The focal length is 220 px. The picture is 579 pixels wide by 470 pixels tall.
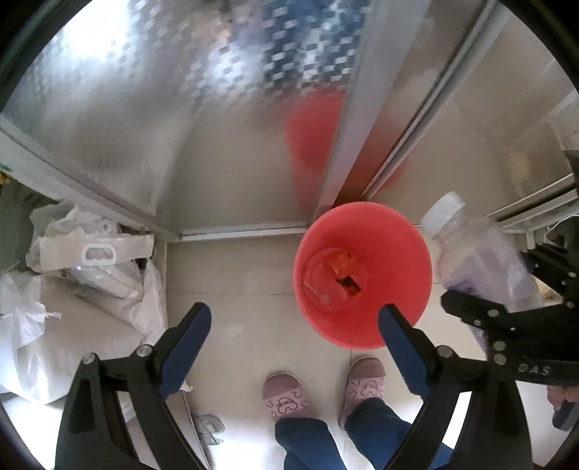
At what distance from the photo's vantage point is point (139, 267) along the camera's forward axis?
1.208 ft

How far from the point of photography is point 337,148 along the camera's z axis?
0.573 ft

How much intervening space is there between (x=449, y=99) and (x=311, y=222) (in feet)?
1.058

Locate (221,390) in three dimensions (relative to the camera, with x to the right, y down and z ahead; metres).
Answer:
(-0.176, 0.362, 0.432)

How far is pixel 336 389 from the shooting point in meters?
0.438

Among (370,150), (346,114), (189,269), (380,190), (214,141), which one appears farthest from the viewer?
(189,269)

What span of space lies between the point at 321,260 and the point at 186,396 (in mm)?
498

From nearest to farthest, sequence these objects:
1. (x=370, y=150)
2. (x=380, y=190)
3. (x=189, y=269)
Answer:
(x=370, y=150), (x=380, y=190), (x=189, y=269)

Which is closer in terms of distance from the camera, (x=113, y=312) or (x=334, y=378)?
(x=113, y=312)

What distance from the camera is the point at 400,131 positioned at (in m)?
0.157

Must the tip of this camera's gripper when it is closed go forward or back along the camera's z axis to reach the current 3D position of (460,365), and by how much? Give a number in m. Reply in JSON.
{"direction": "back", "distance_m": 0.079}

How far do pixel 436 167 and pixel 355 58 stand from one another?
0.187 m

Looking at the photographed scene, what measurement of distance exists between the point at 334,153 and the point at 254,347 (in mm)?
437

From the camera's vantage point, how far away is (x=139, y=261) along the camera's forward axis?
0.373 m

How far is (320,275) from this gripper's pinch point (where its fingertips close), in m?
0.345

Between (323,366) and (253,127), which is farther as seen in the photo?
(323,366)

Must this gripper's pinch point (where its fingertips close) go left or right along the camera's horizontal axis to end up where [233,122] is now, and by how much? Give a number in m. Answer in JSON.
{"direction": "left", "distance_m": 0.043}

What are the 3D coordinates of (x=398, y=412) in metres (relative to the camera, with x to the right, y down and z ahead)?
(0.287, 0.464, 0.416)

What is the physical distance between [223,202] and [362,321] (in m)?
0.308

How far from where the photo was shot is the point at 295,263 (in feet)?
0.895

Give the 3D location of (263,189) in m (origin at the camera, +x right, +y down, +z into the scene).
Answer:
(-0.037, -0.065, 0.268)

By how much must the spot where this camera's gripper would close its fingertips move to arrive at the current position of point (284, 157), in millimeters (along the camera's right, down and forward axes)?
(-8, -114, 68)

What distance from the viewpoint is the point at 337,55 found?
86 millimetres

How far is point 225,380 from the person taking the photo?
0.438m

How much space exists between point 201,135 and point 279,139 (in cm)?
6.4

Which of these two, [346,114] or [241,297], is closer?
[346,114]

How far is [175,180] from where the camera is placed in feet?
0.702
